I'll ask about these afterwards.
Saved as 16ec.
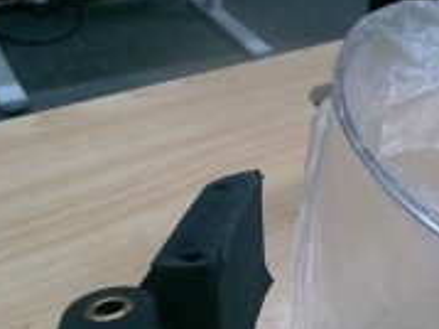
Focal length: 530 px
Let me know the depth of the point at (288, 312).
11.2 in.
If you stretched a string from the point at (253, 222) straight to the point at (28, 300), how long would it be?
9.0 in.
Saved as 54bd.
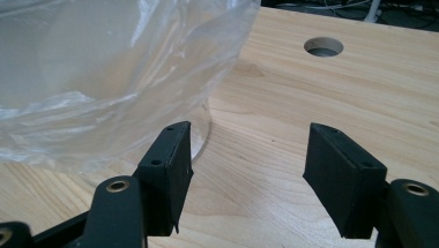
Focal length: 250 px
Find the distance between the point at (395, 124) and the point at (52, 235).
10.6 in.
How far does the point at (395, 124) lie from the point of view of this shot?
9.1 in.
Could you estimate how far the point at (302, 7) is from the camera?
70.1 in.
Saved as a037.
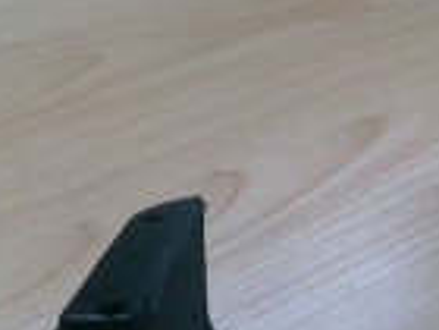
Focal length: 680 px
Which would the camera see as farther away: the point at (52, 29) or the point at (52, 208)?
The point at (52, 29).
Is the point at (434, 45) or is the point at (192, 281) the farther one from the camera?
The point at (434, 45).
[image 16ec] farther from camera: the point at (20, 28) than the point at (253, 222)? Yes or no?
Yes.
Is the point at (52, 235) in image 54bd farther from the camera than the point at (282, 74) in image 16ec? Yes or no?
No.
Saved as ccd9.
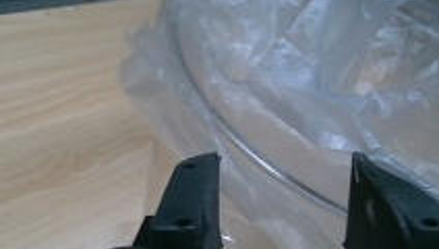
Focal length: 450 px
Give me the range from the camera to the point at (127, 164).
12.5 in.
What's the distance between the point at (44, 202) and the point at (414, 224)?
9.8 in.
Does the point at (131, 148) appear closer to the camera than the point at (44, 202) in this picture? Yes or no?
No.
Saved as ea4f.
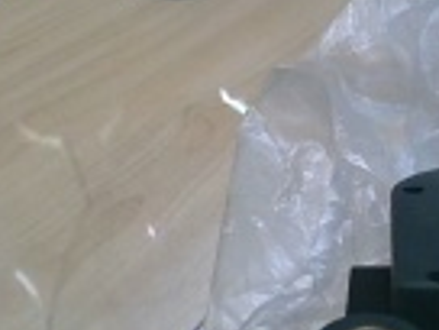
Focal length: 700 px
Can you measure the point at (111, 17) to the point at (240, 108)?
3.1 in.
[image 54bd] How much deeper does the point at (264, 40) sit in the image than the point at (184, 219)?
6.3 in.
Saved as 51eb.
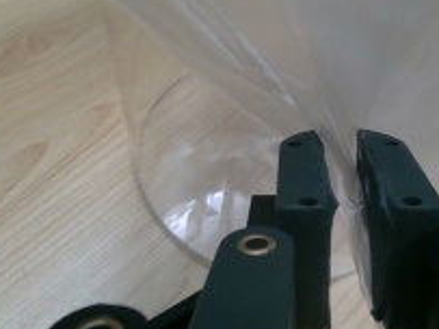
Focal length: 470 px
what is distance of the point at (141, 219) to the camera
8.3 in.
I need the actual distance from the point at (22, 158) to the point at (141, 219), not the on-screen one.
2.4 in.
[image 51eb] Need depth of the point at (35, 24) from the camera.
10.8 in.
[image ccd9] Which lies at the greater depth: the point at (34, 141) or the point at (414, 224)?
The point at (34, 141).
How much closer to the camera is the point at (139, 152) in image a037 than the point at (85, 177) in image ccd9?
3.9 in.
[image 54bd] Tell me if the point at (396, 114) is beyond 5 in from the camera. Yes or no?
Yes.
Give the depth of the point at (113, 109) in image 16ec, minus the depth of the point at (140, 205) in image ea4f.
5.6 in.
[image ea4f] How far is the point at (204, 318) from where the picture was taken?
9.8 in.
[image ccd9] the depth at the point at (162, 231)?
2.9 in.
